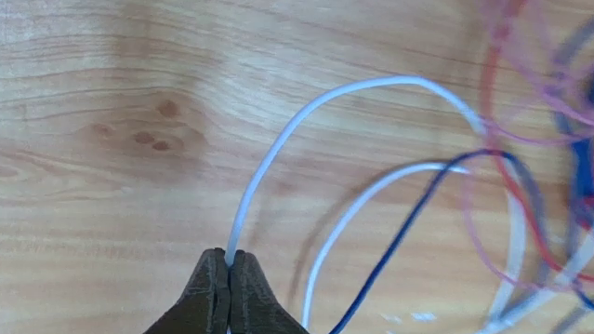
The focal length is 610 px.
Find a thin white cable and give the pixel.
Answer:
(339, 92)

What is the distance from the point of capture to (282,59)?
16.1 centimetres

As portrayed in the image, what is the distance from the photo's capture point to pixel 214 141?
168 mm

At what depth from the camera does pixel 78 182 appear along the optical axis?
6.43 inches

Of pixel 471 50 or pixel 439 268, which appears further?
pixel 439 268

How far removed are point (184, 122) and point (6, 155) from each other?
0.159ft

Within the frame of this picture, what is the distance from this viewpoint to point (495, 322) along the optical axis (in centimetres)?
23.7

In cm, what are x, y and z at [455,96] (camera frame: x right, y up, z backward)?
(4.5, 2.0, -18.0)

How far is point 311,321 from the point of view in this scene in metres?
0.213

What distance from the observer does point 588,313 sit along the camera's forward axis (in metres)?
0.247

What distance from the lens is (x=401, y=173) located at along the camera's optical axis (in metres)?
0.189

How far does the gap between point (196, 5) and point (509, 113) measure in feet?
0.325

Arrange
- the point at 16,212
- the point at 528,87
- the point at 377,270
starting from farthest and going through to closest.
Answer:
the point at 377,270
the point at 528,87
the point at 16,212

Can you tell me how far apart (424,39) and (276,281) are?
0.291ft

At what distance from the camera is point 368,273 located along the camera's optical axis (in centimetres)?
20.8

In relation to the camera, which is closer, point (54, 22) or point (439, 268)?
point (54, 22)

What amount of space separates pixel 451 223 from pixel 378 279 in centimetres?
3.1

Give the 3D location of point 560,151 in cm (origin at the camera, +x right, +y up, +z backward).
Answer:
(8.2, 0.5, -20.0)
